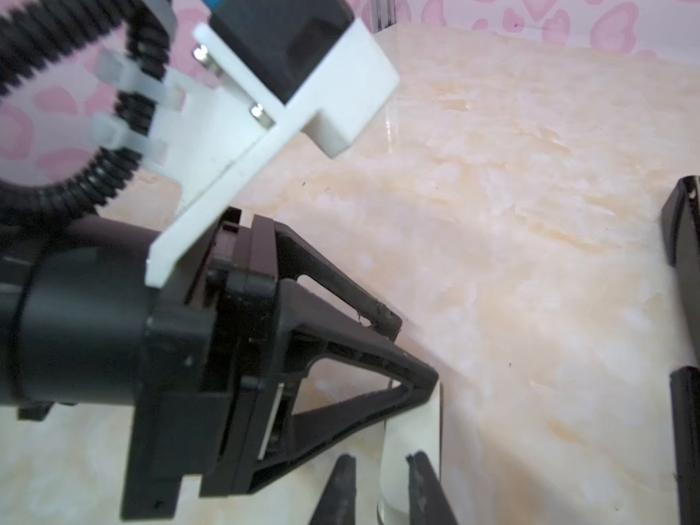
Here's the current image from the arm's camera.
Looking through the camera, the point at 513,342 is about 18.9 cm away.
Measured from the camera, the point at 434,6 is 61.3 cm away.
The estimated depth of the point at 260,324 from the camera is 10.5 cm.
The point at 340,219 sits 28.8 cm from the camera.
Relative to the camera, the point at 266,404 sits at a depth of 9.9 cm.
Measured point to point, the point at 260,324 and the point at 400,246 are 16.8 cm apart.
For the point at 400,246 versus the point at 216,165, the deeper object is the point at 400,246.
